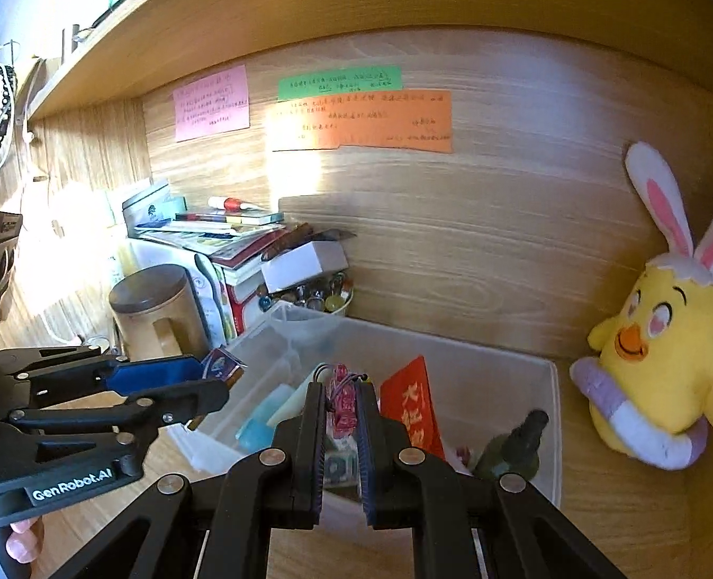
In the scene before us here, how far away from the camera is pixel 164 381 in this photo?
15.6 cm

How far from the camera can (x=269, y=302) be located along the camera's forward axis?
1.164 feet

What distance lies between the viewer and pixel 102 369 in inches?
5.37

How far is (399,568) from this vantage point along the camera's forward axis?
0.510 ft

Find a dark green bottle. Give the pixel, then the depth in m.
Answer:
(511, 446), 0.167 m

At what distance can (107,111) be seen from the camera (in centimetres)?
33.4

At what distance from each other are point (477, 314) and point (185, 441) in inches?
12.57

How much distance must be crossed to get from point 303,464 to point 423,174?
302 millimetres

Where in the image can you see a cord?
(337, 390)

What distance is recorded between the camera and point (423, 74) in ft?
0.87

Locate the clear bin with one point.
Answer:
(552, 408)

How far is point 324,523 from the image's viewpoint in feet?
0.57

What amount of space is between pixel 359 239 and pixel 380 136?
122mm

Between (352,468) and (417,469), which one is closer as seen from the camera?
(417,469)

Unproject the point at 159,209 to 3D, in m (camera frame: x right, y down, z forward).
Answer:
(-0.292, -0.126, 0.416)

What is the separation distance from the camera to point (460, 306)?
1.188 ft

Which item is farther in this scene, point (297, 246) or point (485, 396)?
point (297, 246)

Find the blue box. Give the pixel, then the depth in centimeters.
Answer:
[221, 367], 16.9 centimeters

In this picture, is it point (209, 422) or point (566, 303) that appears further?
point (566, 303)

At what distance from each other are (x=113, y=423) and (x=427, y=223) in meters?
0.32

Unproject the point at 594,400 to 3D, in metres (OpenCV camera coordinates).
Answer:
(0.191, 0.082, 0.197)

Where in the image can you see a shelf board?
(288, 9)
